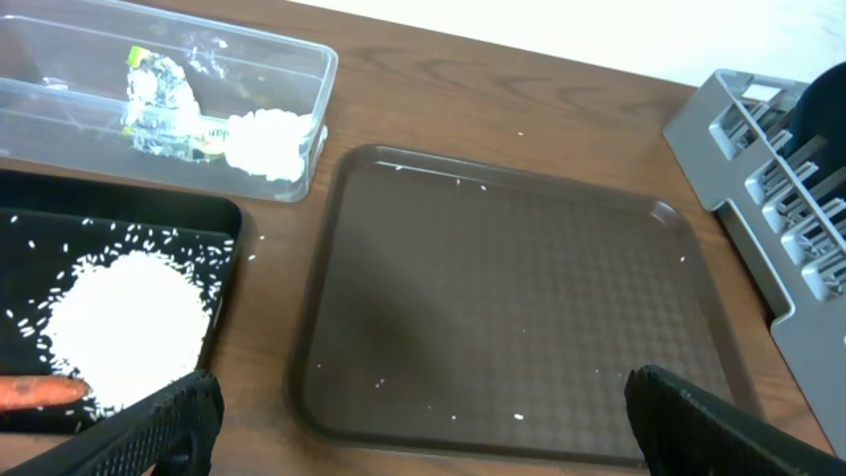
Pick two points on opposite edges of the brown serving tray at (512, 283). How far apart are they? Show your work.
True size ≈ 41.7 cm
Opposite edges: (310, 285), (740, 357)
Size in pixels = √((740 - 310)² + (357 - 285)²) = 436 px
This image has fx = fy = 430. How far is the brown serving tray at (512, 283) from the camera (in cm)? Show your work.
Depth = focal length × true size / size in pixels = 430 × 41.7 / 436 = 41.1 cm
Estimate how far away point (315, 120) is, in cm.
35.9
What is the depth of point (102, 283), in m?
0.335
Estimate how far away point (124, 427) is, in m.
0.067
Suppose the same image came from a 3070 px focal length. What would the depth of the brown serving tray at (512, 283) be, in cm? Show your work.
Depth = focal length × true size / size in pixels = 3070 × 41.7 / 436 = 293.6 cm
